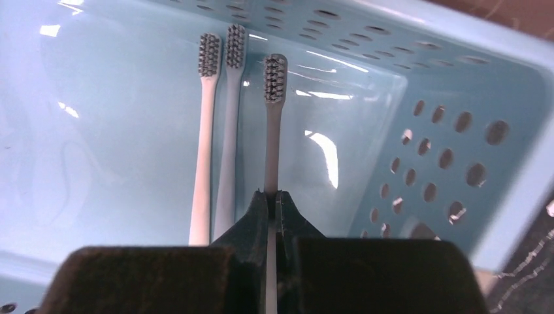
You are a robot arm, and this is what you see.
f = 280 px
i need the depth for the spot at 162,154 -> 0.160 m.
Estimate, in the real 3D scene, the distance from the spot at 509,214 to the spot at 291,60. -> 0.110 m.
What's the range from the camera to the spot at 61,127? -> 0.155 m.
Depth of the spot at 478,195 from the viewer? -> 0.091 m.
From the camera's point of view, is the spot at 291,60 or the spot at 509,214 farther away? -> The spot at 291,60.
